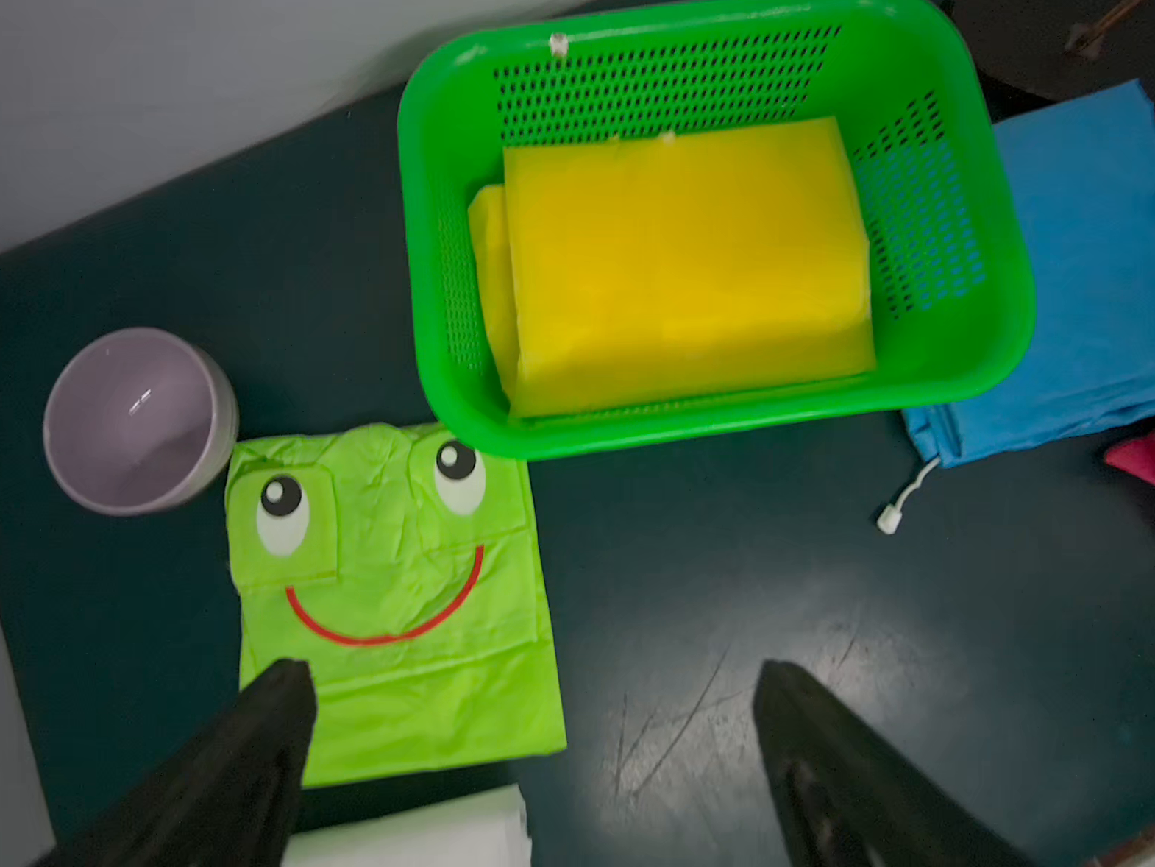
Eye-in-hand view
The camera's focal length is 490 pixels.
The fabric at (384,537) measures 21.5 cm across.
The camera sees the green basket at a depth of 33.0 cm.
